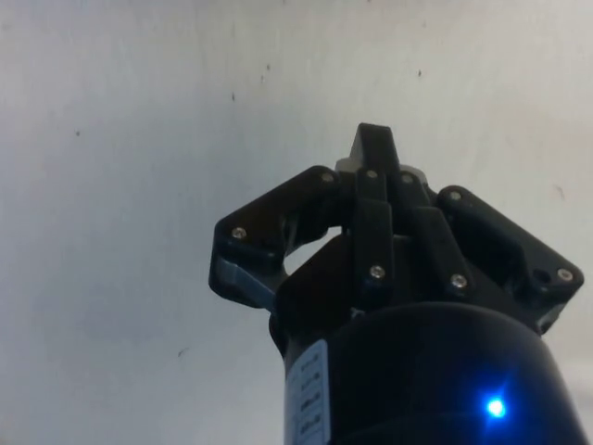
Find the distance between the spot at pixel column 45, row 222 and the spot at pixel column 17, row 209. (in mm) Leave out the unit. 23
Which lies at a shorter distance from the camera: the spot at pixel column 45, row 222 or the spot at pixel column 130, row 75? spot at pixel column 130, row 75
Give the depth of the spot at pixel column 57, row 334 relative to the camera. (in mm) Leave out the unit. 511
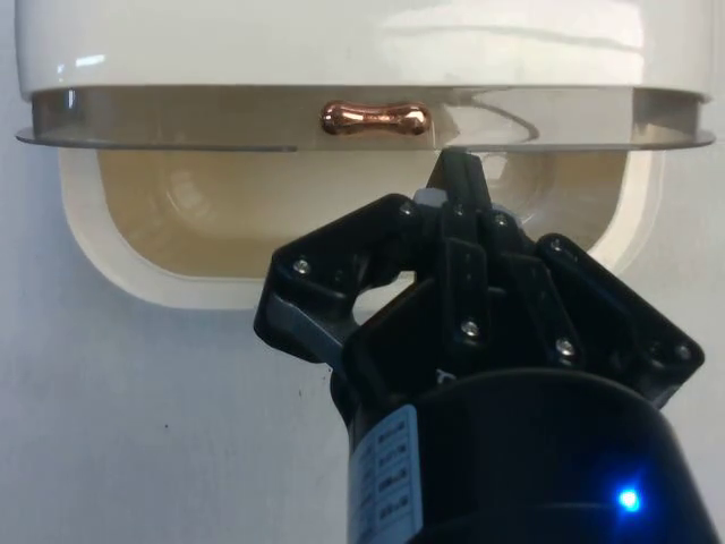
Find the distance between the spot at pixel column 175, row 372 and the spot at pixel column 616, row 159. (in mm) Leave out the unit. 376
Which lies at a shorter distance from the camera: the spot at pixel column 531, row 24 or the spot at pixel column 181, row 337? spot at pixel column 531, row 24
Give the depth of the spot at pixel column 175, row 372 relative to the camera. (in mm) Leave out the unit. 572
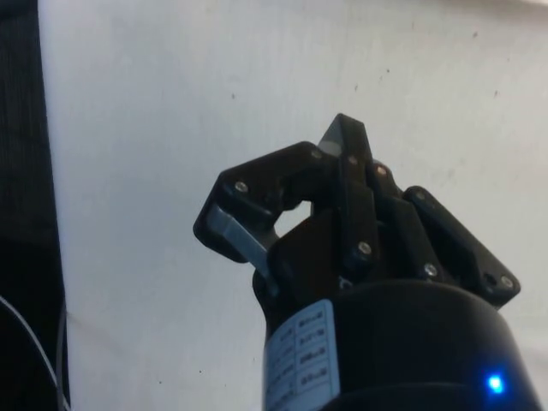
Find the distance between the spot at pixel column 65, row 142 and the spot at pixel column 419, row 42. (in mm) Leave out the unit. 354
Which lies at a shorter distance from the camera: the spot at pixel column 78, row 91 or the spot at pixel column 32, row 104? spot at pixel column 78, row 91
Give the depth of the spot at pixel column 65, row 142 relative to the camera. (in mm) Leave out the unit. 528
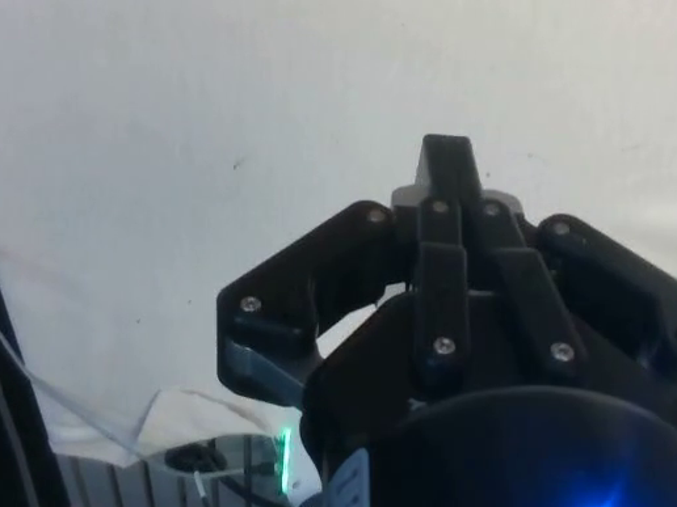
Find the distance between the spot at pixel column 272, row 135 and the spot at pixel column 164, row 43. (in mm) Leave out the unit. 103
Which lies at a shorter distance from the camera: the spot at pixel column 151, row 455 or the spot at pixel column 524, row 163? spot at pixel column 524, row 163
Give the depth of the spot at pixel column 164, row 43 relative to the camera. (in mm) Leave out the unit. 569
